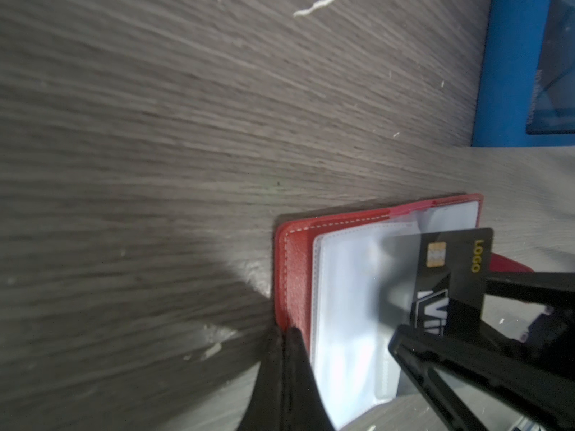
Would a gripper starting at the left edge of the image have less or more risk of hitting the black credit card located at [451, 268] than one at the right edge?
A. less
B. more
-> A
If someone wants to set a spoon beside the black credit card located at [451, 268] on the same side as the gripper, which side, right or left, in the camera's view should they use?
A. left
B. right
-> A
